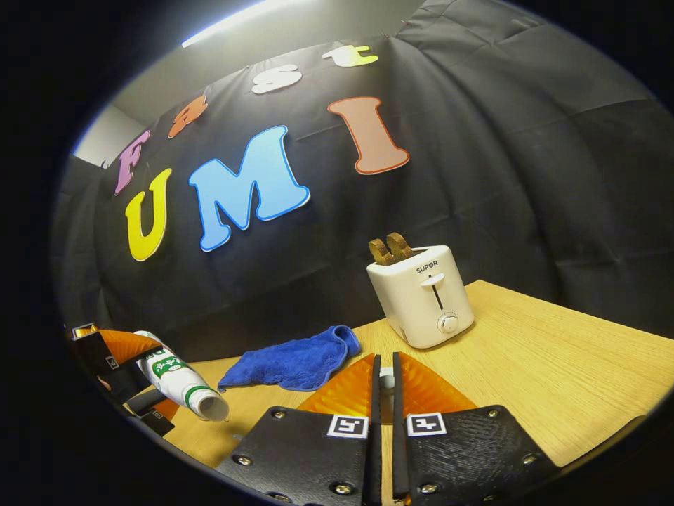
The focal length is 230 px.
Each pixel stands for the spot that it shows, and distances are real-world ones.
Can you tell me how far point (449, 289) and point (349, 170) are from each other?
0.449 metres

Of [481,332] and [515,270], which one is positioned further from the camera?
[515,270]

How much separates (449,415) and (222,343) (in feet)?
2.412

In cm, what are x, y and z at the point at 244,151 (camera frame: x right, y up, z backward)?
(-30.4, 35.4, -59.4)

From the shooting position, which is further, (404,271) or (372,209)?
(372,209)

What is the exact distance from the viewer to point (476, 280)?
0.527m

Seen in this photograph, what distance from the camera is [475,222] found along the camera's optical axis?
20.49 inches

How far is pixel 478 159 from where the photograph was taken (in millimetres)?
481

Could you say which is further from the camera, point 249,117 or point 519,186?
point 249,117

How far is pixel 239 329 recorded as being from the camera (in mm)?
596

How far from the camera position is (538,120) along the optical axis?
27.7 centimetres

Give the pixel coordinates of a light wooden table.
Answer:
[561, 379]

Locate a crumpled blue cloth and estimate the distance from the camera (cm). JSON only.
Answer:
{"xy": [294, 362], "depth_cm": 40.6}

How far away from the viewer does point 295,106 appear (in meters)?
0.599

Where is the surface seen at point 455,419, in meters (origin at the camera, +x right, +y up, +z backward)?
(0.038, -0.068, -0.050)

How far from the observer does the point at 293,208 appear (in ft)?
1.897

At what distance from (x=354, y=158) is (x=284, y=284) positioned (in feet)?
1.428

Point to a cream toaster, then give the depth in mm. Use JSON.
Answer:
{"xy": [423, 294], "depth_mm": 301}

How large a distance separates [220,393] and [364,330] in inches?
16.03

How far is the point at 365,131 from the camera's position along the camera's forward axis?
22.96 inches
